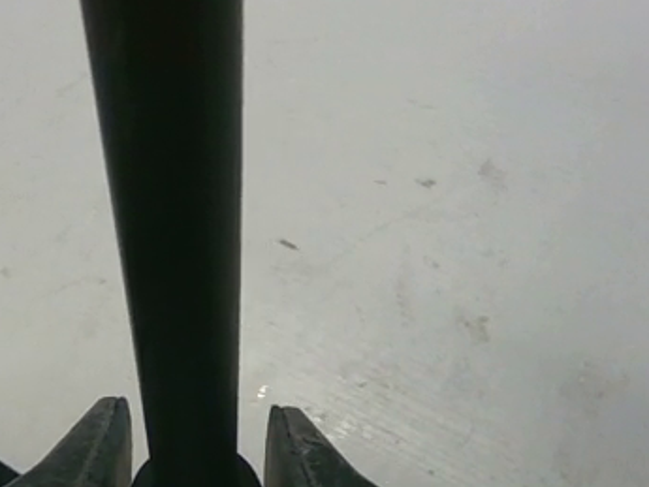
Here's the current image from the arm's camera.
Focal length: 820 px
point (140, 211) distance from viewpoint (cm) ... 7.6
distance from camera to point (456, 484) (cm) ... 45.7
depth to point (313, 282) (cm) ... 50.8
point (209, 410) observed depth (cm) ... 9.9
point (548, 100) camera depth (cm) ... 53.3
